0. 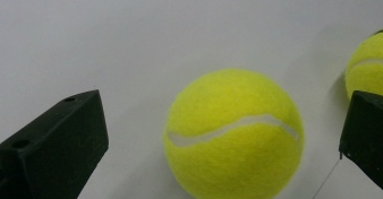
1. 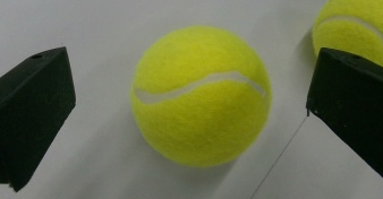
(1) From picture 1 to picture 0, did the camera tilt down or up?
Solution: up
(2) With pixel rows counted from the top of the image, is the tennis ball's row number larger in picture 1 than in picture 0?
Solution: no
